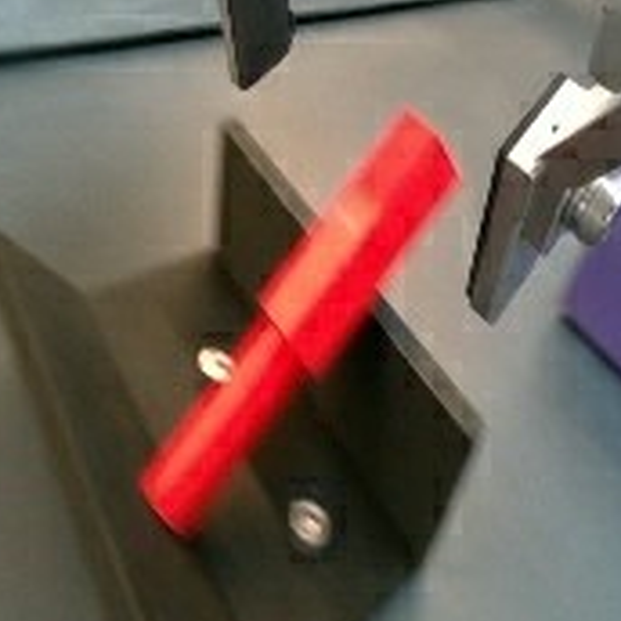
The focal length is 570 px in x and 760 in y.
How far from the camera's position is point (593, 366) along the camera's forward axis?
23.2 centimetres

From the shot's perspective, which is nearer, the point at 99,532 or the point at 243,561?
the point at 99,532

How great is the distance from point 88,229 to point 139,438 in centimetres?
9.3

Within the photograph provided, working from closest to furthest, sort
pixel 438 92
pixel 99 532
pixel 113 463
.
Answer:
pixel 99 532
pixel 113 463
pixel 438 92

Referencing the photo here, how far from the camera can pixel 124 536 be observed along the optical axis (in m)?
0.123

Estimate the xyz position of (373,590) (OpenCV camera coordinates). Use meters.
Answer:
(0.017, 0.057, 0.154)

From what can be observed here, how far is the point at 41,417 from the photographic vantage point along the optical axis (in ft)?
0.439

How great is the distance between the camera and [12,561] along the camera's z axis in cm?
15.0

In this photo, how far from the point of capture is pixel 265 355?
141 mm

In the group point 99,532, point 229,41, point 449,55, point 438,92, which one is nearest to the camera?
point 99,532

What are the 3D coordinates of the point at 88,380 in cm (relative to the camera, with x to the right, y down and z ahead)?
(-6.0, 1.4, 15.6)

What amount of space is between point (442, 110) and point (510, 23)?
178mm

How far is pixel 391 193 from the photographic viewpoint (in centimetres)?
13.9

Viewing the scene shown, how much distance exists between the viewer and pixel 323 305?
0.455ft

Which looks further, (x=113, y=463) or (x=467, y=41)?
(x=467, y=41)

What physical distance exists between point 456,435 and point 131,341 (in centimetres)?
10.9

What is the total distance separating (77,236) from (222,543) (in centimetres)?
11.9

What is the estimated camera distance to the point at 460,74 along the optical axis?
0.386 meters

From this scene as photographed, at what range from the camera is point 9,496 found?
0.160m

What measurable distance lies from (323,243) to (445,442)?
1.91 inches

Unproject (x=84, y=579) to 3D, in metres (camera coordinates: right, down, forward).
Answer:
(-0.058, 0.052, 0.151)

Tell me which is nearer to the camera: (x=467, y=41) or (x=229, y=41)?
(x=229, y=41)

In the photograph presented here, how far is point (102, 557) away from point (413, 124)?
103 mm
